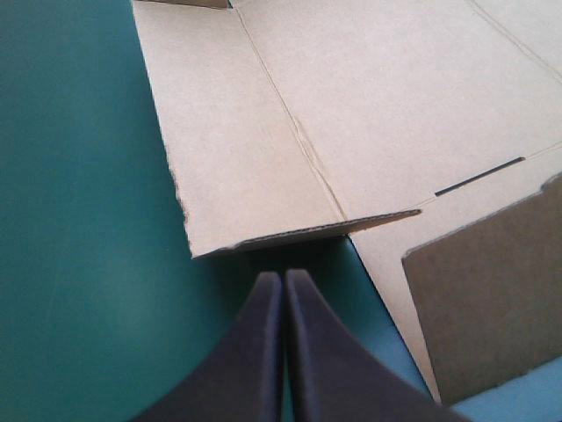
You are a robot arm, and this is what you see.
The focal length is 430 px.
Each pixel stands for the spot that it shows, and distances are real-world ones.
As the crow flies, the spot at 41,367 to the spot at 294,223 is 17.6 cm.
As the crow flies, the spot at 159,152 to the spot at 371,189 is 17.0 cm.
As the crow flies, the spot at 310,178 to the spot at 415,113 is 9.0 cm.
